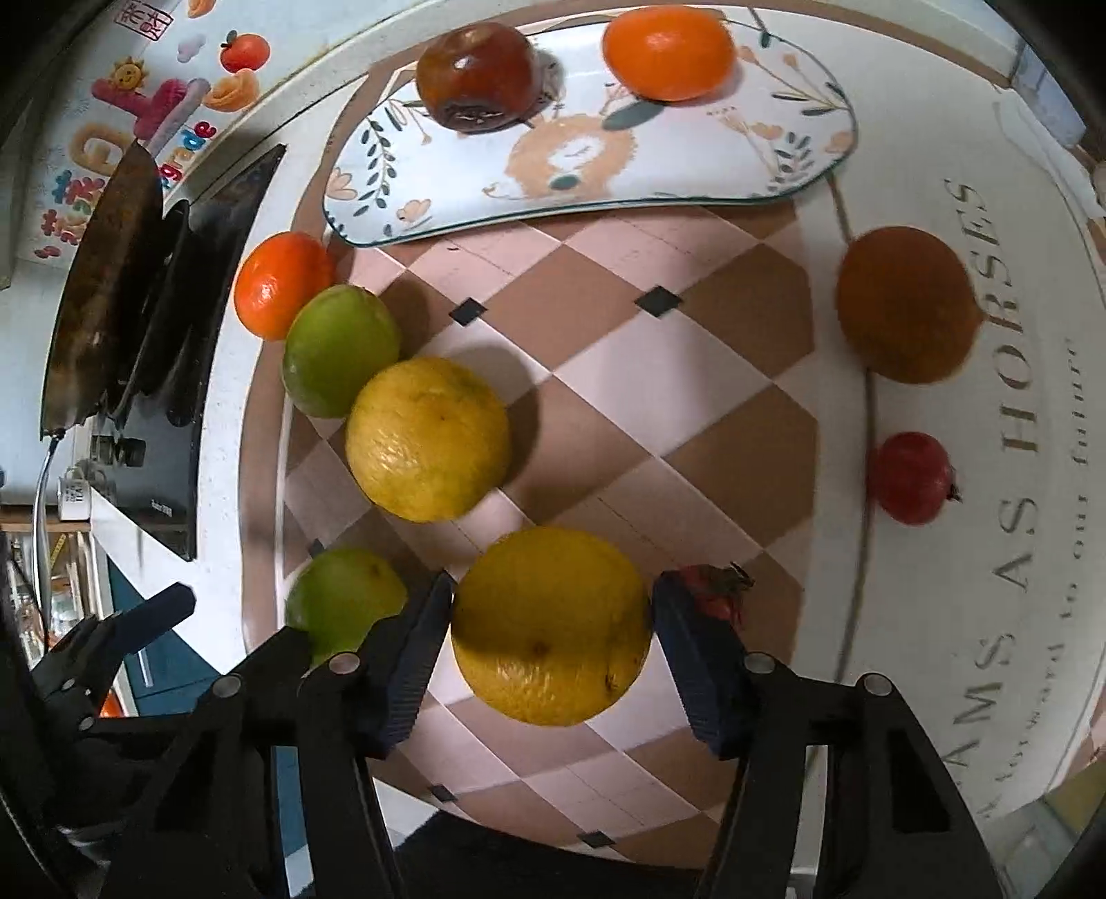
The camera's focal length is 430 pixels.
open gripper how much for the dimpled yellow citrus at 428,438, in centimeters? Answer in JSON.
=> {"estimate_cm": 5.5}
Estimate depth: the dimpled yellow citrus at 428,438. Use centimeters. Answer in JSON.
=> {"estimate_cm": 12.8}
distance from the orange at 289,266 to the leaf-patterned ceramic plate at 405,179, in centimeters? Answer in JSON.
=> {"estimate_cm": 8.2}
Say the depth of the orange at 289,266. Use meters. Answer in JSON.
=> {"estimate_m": 0.176}
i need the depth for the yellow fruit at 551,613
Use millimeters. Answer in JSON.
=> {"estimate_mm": 100}
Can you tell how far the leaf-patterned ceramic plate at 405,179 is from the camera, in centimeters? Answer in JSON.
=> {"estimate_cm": 19.2}
